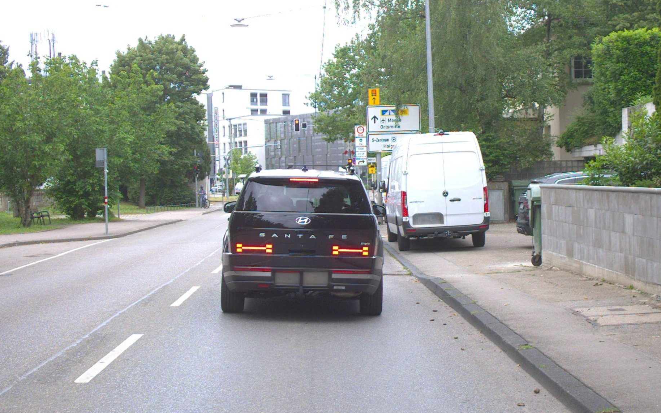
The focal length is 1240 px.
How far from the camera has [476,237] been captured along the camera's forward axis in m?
28.7

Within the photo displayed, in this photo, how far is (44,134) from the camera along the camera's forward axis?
4441 cm

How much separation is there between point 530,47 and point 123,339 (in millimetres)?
34224

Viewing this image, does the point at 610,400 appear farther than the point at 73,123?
No

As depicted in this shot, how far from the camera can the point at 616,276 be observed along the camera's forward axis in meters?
16.2

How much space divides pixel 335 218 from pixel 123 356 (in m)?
3.38

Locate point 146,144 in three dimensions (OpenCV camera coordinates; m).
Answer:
(-8.76, -2.91, 58.85)

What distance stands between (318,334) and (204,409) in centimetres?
469

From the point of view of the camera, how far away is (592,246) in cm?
1762

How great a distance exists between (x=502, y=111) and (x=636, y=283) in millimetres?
28013

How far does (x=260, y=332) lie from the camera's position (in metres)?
12.9

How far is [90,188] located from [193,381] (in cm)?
4670

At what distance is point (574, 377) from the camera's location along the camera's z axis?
30.7ft

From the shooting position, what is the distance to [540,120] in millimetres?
52485

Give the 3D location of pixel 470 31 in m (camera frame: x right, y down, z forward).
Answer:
(4.93, -6.11, 43.62)

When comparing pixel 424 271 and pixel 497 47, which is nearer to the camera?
pixel 424 271

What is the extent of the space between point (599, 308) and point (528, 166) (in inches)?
1195

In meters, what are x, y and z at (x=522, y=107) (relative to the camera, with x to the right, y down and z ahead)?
(7.39, -3.78, 47.70)

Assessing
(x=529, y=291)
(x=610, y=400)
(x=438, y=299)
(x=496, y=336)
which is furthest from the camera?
(x=438, y=299)

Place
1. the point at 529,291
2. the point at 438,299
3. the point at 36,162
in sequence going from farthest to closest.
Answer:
1. the point at 36,162
2. the point at 438,299
3. the point at 529,291

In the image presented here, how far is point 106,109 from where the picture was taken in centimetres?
5493

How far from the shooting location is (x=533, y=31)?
1863 inches

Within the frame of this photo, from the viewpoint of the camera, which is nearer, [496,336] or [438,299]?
[496,336]
